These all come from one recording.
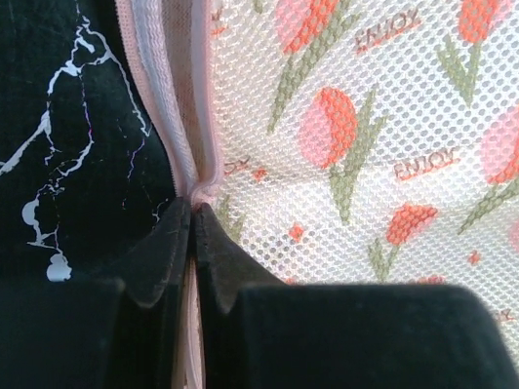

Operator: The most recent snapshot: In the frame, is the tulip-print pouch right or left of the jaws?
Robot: Right.
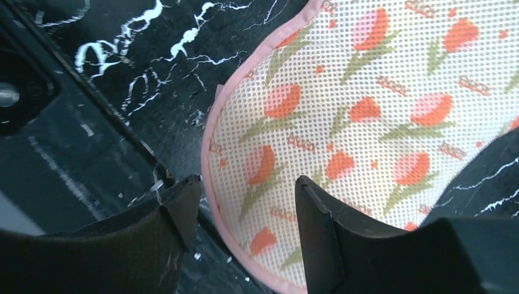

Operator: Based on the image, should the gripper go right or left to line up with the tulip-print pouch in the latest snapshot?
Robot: Right.
